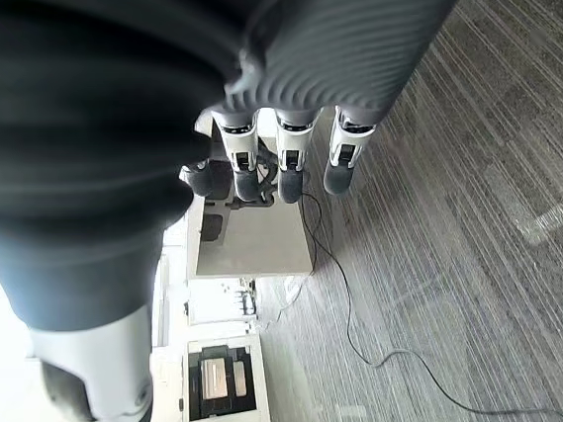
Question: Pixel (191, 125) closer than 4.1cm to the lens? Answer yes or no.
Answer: No.

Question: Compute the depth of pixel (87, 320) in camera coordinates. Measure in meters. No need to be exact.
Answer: 0.06

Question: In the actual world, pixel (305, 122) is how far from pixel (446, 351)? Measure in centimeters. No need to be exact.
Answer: 101

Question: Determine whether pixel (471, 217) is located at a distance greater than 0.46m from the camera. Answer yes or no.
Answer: Yes.

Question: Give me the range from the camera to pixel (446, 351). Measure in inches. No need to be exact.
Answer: 36

